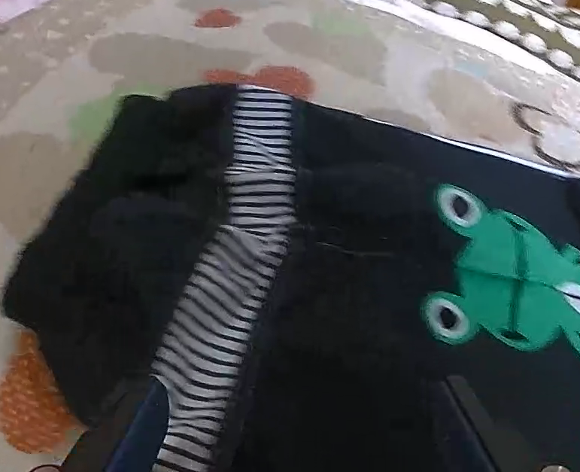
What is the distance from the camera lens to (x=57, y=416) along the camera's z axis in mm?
169

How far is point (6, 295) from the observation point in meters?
0.174

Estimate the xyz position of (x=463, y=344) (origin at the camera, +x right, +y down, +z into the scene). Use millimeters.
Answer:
(94, 58, 234)

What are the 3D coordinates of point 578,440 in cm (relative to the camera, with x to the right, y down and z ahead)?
(16.1, 11.1, 20.2)

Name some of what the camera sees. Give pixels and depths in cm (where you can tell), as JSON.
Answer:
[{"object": "pants", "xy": [366, 298], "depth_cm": 23.7}, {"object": "striped band", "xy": [231, 283]}]

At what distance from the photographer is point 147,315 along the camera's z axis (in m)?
0.190

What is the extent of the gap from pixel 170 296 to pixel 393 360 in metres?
0.111

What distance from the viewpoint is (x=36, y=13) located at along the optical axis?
38.5 centimetres

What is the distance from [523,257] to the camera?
263mm

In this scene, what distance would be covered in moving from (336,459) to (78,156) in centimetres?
23.9

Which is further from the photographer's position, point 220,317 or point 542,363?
point 542,363

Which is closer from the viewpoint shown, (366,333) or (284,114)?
(366,333)

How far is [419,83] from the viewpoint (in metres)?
0.442

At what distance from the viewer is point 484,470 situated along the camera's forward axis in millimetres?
74

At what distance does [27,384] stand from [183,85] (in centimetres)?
26.2

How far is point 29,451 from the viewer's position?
15.5 centimetres

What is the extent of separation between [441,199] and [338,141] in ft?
0.264
